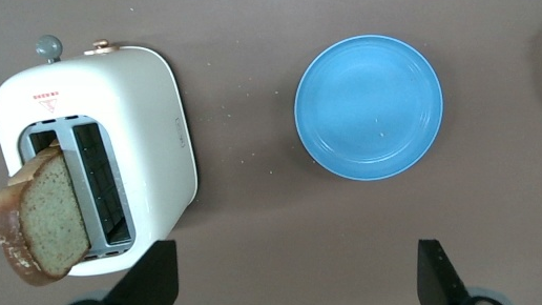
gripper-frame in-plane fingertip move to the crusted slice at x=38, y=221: Left 9.4 inches, then down 2.5 inches.
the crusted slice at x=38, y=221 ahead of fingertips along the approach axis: 7.1 inches.
